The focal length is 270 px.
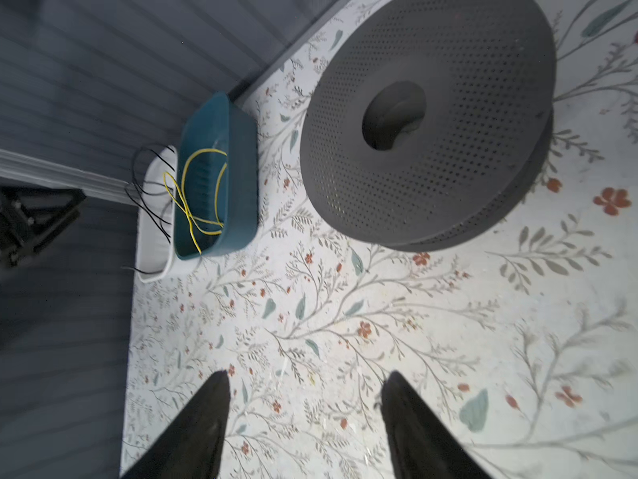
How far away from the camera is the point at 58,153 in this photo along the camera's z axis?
0.625 meters

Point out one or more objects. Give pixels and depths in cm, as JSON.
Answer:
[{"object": "dark spool", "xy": [455, 104], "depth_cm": 19.0}]

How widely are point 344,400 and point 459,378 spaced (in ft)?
0.392

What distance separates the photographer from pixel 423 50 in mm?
209

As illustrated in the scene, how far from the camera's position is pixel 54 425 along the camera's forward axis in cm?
58.9

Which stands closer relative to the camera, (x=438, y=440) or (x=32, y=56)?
(x=438, y=440)

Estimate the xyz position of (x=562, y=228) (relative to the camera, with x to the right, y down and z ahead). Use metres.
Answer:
(0.173, -0.007, 0.199)

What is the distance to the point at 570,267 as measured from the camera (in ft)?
0.638

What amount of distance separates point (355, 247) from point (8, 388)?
797mm

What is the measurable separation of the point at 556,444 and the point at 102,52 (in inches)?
27.33

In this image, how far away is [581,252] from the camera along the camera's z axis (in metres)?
0.192

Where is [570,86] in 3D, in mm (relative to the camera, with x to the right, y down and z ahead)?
(186, -106, 206)

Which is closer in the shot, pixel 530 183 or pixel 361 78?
pixel 530 183

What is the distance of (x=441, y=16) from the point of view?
0.202m

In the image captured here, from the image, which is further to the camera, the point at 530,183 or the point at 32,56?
the point at 32,56

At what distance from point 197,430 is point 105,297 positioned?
0.855 metres

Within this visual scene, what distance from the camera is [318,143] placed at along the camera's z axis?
0.267m

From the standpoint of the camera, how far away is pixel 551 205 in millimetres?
205
